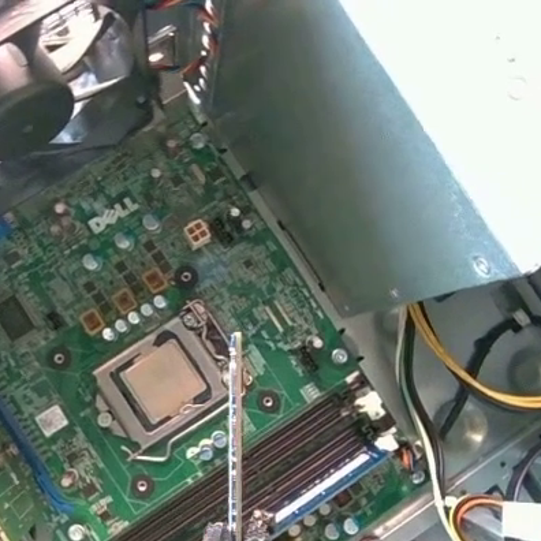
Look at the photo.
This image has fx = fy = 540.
Before I do anything, I need to know how wide the processor socket is.
1: 6.0cm
2: 3.7cm
Answer: 1
depth from camera for the processor socket
1: 166.4cm
2: 48.9cm
3: 90.2cm
4: 26.5cm
Answer: 4
